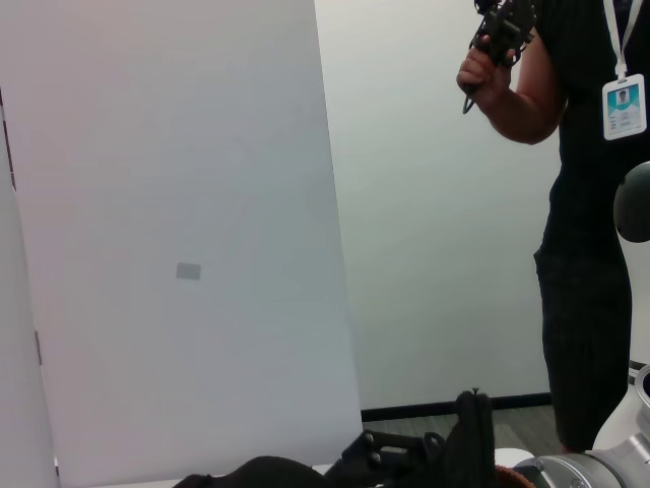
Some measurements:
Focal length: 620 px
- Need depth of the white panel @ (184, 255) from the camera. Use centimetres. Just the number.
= 81.9
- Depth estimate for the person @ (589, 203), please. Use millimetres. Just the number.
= 1203
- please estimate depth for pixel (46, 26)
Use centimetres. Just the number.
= 78.2
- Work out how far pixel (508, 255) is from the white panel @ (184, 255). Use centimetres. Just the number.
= 211.2
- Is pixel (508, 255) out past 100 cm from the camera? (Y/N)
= Y
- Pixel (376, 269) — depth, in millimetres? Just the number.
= 2668
